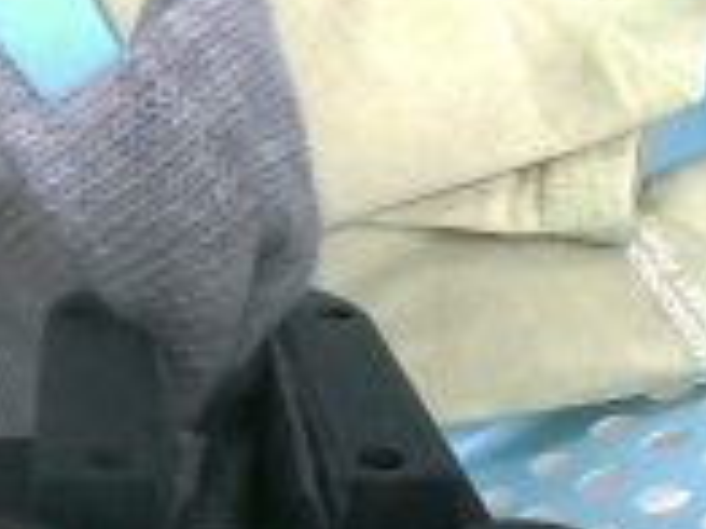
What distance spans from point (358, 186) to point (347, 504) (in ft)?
0.532

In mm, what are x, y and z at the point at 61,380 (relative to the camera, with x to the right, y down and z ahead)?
(-21, 8, 81)

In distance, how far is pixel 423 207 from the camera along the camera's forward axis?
0.243 metres

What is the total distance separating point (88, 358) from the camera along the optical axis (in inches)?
3.29

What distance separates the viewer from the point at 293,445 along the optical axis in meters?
0.085

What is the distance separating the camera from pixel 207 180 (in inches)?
3.37

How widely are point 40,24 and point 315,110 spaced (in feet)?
0.184

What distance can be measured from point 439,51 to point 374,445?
16.9 centimetres

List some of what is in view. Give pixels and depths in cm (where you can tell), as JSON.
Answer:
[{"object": "beige sock", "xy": [514, 110], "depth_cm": 24.4}, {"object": "grey sock", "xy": [24, 272]}]

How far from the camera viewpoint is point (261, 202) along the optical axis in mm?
90

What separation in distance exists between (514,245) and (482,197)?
12 mm

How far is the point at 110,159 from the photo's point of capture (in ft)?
0.270

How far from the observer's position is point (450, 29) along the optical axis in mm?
242

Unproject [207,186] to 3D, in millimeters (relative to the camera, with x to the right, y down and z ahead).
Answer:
(-11, -6, 86)

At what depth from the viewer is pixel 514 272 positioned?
0.247 metres
